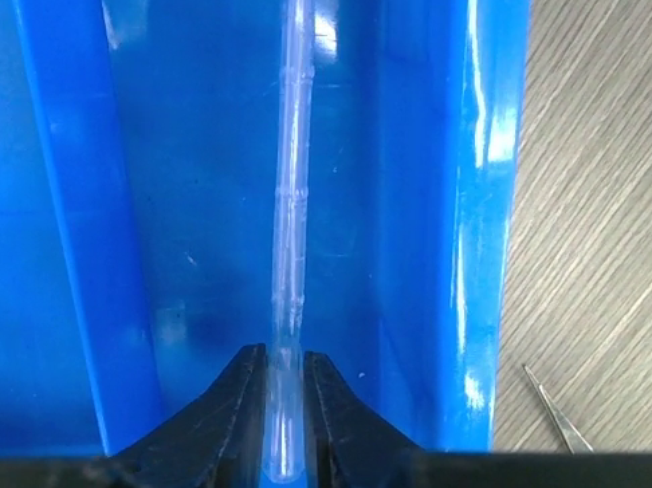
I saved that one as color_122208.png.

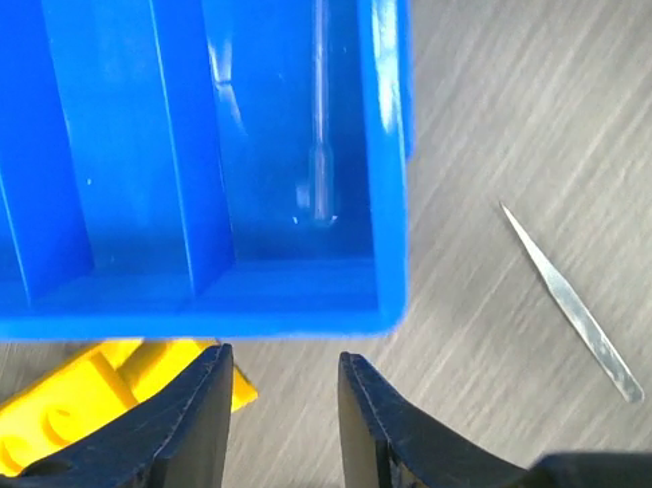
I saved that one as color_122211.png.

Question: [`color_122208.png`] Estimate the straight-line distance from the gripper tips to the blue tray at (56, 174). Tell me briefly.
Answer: Around 6.9 centimeters to the blue tray at (56, 174).

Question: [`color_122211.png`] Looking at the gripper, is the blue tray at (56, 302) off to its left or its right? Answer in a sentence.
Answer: I'm going with left.

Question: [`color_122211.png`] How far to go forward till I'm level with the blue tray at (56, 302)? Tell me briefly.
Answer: Approx. 8.5 centimeters.

